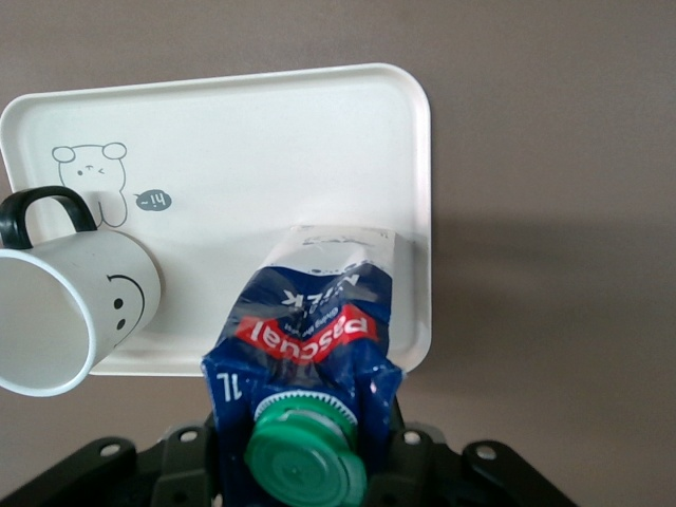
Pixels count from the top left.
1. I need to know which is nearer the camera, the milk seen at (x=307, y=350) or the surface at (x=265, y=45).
The milk seen at (x=307, y=350).
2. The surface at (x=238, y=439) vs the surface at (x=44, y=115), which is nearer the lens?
The surface at (x=238, y=439).
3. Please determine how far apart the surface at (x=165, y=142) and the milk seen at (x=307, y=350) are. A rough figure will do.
229 millimeters.
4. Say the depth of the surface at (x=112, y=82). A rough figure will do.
286 millimeters.
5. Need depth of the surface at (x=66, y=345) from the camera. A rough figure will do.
293 millimeters.
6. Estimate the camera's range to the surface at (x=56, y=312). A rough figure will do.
311 millimeters.
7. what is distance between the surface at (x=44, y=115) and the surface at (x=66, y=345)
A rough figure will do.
169 millimeters.
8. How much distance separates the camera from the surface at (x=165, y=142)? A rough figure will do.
291 millimeters.
